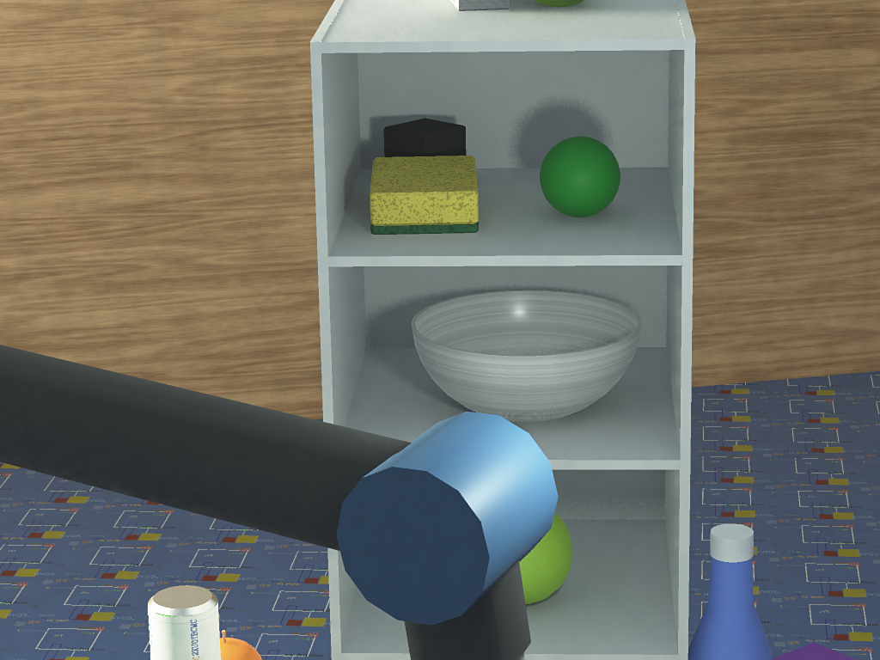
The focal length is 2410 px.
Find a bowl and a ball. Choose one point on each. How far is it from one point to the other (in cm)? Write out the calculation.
Bowl: at (527, 333), depth ≈ 181.0 cm
Ball: at (579, 176), depth ≈ 166.5 cm
Gap across the image ≈ 11.3 cm
Depth gap = 181.0 - 166.5 = 14.5 cm
Distance = √(gap across the image² + depth gap²) = √(11.3² + 14.5²) = 18.4 cm
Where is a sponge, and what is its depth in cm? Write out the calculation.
Position in the image: (424, 195)
Edge pixels: (369, 196), (477, 194)
Size in pixels = √((477 - 369)² + (196 - 194)²) = 108 px
Actual size ≈ 7.4 cm
Distance = focal length × actual size / size in pixels = 2410 × 7.4 / 108 = 165.1 cm
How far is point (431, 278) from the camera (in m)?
1.878
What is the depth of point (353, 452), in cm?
116.7
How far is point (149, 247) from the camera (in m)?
4.923
